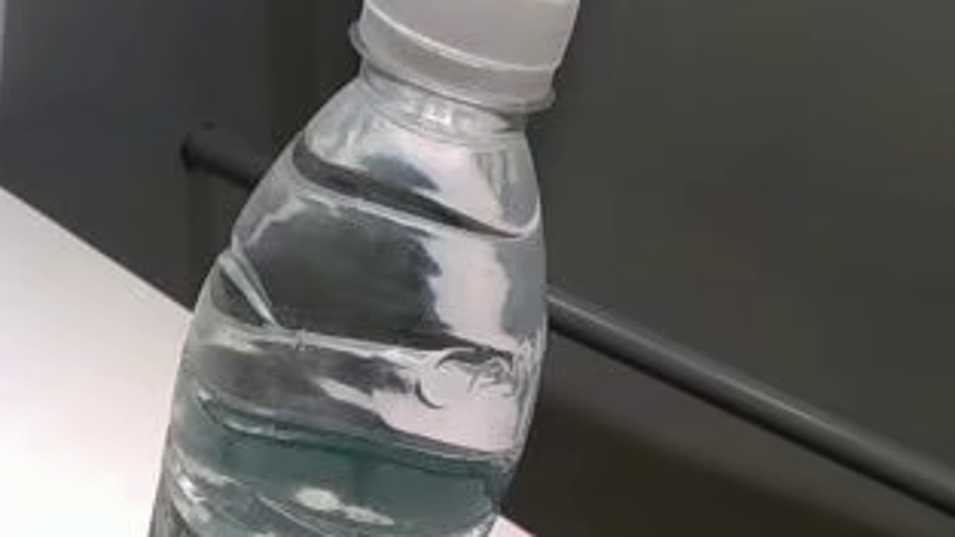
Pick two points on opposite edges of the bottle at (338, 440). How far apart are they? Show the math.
Physical size ≈ 5.9 cm
Edge pixels: (175, 391), (508, 491)
Size in pixels = √((508 − 175)² + (491 − 391)²) = 348 px
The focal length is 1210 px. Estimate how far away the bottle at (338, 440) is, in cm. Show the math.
Depth = focal length × physical size / size in pixels = 1210 × 5.9 / 348 = 20.5 cm
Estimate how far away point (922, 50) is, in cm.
71.7
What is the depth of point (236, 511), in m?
0.199
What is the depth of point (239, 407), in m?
0.192
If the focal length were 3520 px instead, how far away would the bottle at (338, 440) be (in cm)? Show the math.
Depth = focal length × physical size / size in pixels = 3520 × 5.9 / 348 = 59.7 cm
